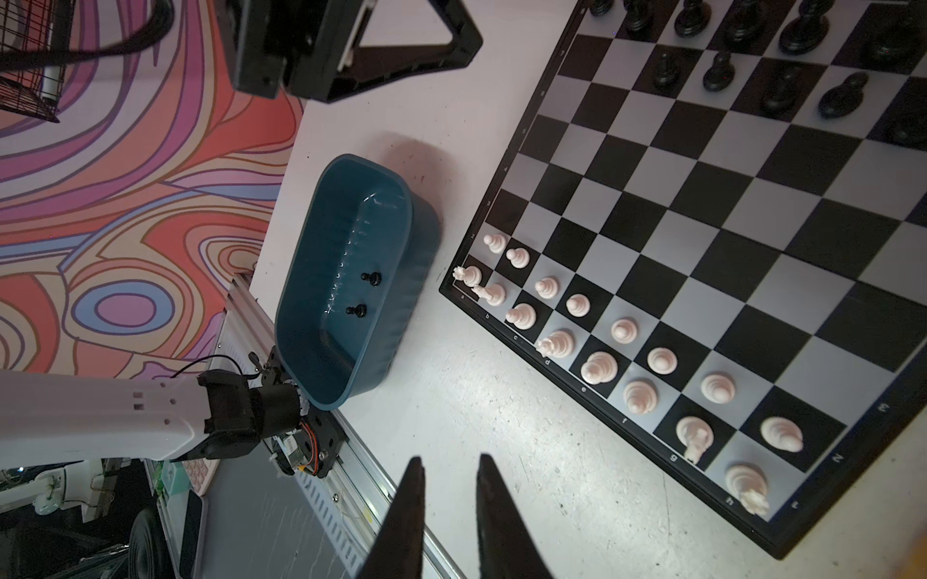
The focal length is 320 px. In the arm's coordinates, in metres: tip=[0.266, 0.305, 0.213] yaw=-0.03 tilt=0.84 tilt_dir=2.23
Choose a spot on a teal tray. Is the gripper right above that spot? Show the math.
Teal tray: at (321, 251)
Spot straight below the gripper: (584, 391)
Gap right in the picture ~ -0.303 m
Gap up in the picture ~ 0.142 m
Picture right, in the arm's axes = (cos(yaw), sin(yaw)) = (cos(-0.03), sin(-0.03)) = (1.000, -0.030)
Picture up, in the arm's axes = (-sin(yaw), cos(yaw)) = (0.030, 1.000)
Move = gap right * picture right + gap up * picture up = -0.303 * (1.000, -0.030) + 0.142 * (0.030, 1.000) = (-0.299, 0.151) m
New position = tip + move = (0.266, 0.305) + (-0.299, 0.151) = (-0.033, 0.456) m
Distance to move = sqrt((-0.299)**2 + 0.151**2) = 0.335 m
Lined up (within 0.02 m)? 0.335 >= 0.02, so no
